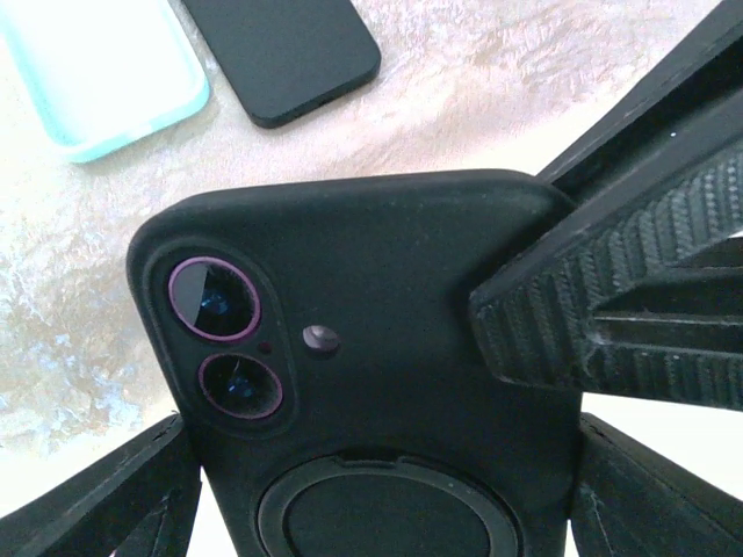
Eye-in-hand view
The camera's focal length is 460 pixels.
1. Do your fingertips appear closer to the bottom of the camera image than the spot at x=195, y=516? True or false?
False.
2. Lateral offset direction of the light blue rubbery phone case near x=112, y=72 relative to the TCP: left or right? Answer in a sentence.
With respect to the fingers, the light blue rubbery phone case near x=112, y=72 is located on the left.
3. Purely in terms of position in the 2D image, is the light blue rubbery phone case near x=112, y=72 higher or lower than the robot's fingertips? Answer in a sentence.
The light blue rubbery phone case near x=112, y=72 is higher in the 2D image.
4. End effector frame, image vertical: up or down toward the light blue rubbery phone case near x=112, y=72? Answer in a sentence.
To line up on the light blue rubbery phone case near x=112, y=72, the camera view shows the gripper should go up.
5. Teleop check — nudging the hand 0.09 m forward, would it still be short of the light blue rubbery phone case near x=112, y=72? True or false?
True.
